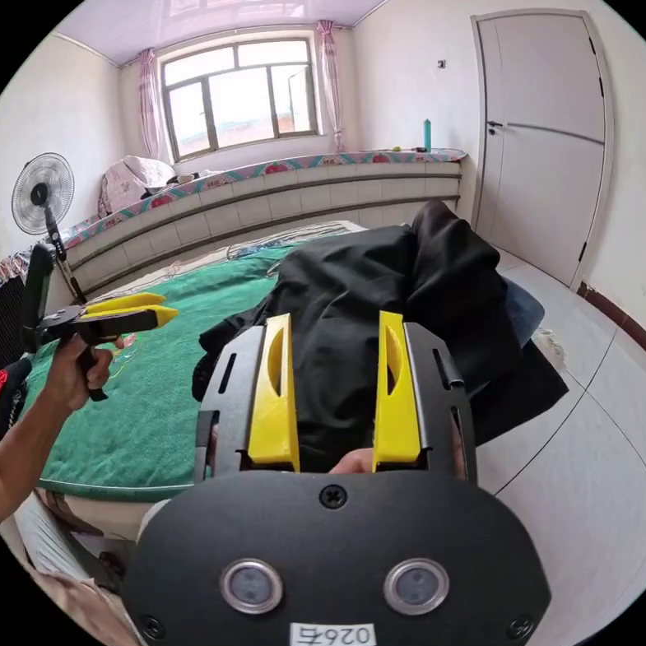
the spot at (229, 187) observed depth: 5 feet
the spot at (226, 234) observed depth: 5 feet
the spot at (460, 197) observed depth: 6 feet
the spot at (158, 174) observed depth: 7 feet
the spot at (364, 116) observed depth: 9 feet
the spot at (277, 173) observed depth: 5 feet
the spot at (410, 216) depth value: 6 feet
